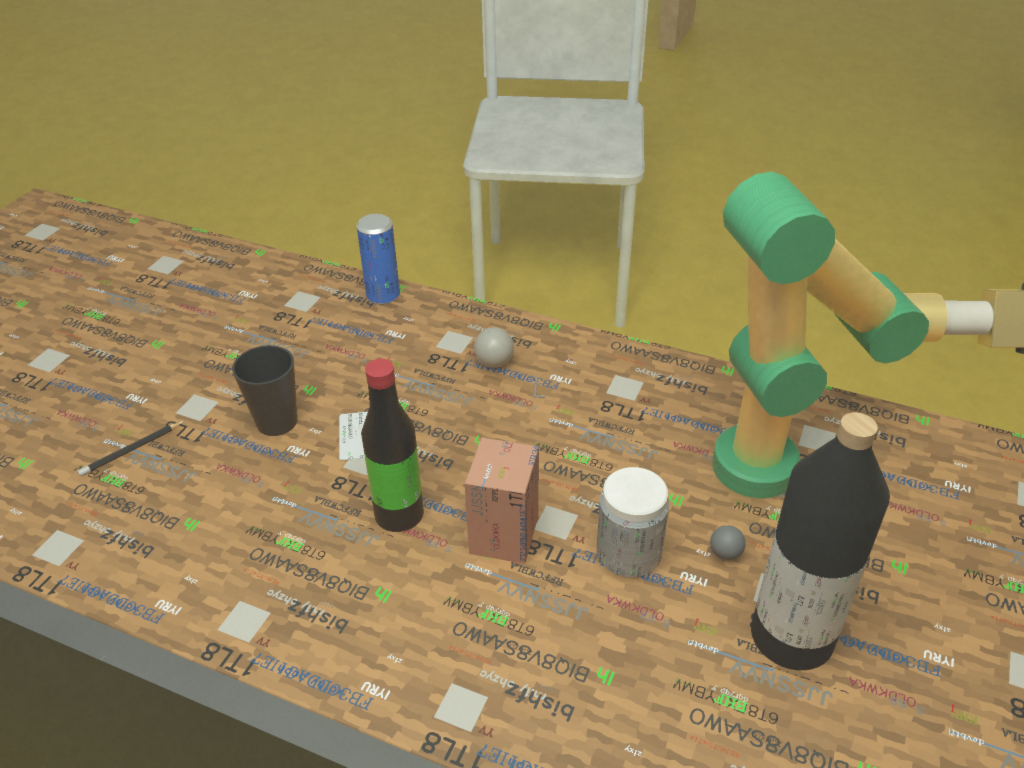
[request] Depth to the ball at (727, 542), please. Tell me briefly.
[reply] 1.072 m from the camera.
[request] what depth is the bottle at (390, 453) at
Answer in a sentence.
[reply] The camera is 1.046 m from the bottle at (390, 453).
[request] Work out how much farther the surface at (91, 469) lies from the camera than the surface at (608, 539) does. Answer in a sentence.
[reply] The surface at (91, 469) is 0.160 m farther back.
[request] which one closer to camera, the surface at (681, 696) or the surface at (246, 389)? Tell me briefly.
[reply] Should be the surface at (681, 696).
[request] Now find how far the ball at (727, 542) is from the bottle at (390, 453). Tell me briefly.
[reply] Best guess: 0.390 m.
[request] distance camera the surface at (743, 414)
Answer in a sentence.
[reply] The camera is 1.130 m from the surface at (743, 414).
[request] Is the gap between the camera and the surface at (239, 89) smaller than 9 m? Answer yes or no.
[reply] yes
